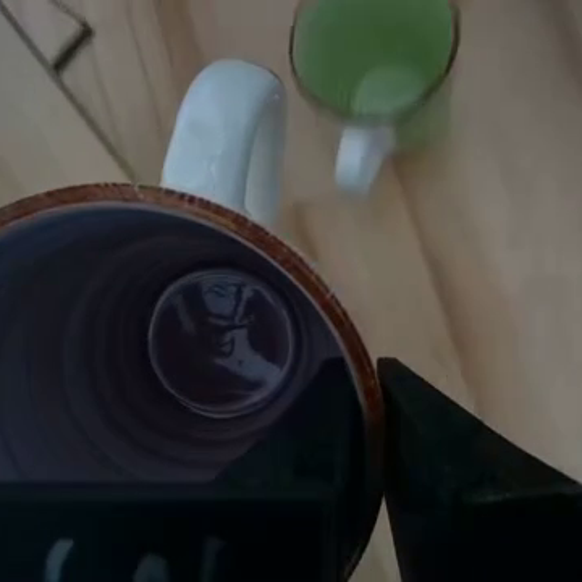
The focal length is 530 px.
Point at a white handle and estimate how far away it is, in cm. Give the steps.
Pixel: (367, 143)
Edge pixels: (357, 193), (370, 128)
Span in the image = √((370 - 357)² + (193 - 128)²) = 66 px
Real span ≈ 3.5 cm
Distance = focal length × real span / span in the image = 530 × 3.5 / 66 = 28.1 cm
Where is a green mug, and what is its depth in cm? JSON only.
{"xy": [374, 47], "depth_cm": 31.0}
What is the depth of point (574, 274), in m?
0.332
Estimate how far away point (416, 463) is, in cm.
7.4
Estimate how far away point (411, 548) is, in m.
0.079
